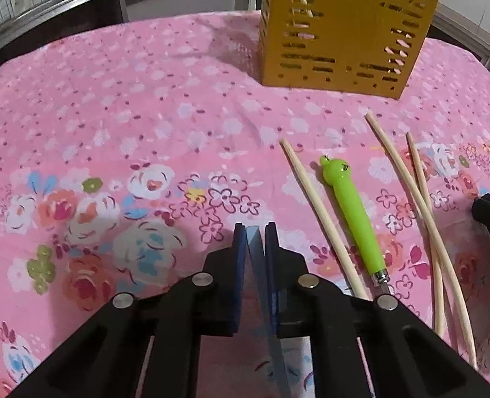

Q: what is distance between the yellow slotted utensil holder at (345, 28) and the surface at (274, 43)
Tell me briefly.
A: 6.2 centimetres
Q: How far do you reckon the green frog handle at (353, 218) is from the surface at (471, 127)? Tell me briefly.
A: About 23.7 centimetres apart.
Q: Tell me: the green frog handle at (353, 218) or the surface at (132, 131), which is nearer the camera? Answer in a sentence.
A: The green frog handle at (353, 218) is closer.
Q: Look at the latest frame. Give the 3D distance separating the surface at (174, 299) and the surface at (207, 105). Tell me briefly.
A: Approximately 16.6 centimetres.
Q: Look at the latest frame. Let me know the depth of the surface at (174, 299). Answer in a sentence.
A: I'd estimate 6.7 centimetres.
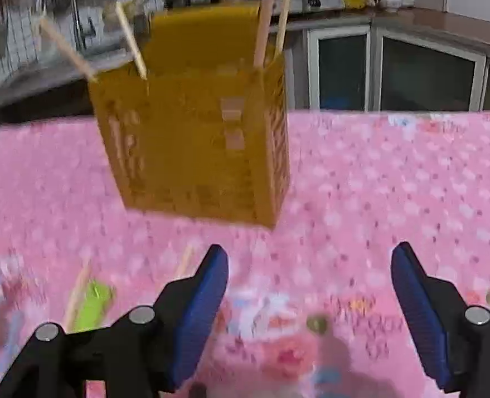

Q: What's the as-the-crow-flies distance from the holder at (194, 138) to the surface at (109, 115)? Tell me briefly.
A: roughly 8.0 centimetres
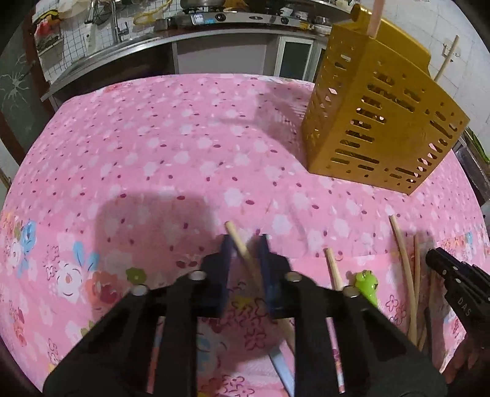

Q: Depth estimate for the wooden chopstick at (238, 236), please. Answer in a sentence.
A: The wooden chopstick at (238, 236) sits about 12.8 centimetres away.
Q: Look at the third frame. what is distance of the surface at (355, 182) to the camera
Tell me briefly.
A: Approximately 16.7 centimetres.
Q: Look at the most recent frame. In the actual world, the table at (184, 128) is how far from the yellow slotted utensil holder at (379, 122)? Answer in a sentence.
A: I'd say 18.3 centimetres.
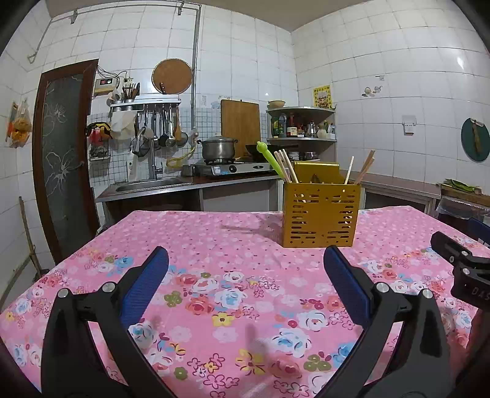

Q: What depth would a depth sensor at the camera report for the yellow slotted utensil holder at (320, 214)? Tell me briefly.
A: Somewhere near 33.8 centimetres.
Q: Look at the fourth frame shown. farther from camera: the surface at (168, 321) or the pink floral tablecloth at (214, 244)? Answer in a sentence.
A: I think the pink floral tablecloth at (214, 244).
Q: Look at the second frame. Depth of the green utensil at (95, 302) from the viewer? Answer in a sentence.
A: That's 22.3 centimetres.
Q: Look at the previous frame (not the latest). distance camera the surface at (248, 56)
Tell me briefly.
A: 86.0 centimetres from the camera.
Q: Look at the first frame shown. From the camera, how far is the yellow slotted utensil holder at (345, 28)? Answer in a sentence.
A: The yellow slotted utensil holder at (345, 28) sits about 16.4 centimetres away.
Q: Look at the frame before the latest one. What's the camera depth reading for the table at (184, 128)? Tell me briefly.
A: 18.3 centimetres or so.
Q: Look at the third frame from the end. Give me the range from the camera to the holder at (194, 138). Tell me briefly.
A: 25.2 centimetres or so.
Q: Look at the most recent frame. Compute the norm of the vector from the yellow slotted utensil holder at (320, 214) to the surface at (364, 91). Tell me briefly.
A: Estimated: 179.4 centimetres.
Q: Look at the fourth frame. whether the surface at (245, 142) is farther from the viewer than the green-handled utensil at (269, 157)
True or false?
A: True.
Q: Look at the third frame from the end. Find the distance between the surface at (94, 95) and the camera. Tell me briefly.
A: Somewhere near 25.7 centimetres.
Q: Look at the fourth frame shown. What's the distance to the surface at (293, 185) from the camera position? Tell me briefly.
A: Estimated at 33.3 centimetres.
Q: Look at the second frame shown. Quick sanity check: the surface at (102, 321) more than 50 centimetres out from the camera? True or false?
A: False.
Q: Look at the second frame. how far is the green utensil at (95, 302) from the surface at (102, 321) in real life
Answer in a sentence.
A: I get 1.4 centimetres.
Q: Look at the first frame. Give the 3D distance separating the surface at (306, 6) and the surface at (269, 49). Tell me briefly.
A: Close to 4.9 centimetres.
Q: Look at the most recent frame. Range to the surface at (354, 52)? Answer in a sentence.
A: It's 128.2 centimetres away.
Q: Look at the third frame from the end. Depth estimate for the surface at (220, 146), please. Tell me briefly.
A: Close to 24.9 centimetres.
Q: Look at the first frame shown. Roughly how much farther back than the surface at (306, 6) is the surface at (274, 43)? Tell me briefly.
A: Approximately 3.0 centimetres.
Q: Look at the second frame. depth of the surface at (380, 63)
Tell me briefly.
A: 124.3 centimetres from the camera.
